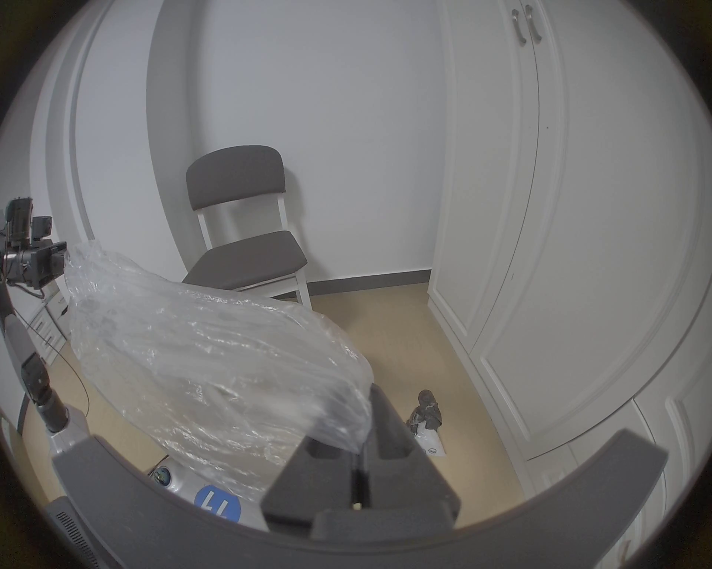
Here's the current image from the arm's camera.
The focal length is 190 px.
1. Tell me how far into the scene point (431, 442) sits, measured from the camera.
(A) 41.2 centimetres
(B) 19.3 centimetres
(A) 41.2 centimetres
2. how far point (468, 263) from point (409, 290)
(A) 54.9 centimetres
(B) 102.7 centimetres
(A) 54.9 centimetres
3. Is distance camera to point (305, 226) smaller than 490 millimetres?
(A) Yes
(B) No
(B) No
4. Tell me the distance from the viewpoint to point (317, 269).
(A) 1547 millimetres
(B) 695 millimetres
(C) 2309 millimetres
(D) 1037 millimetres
(D) 1037 millimetres
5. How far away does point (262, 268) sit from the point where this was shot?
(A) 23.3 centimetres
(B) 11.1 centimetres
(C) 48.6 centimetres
(C) 48.6 centimetres
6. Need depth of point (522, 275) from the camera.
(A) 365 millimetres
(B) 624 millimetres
(A) 365 millimetres
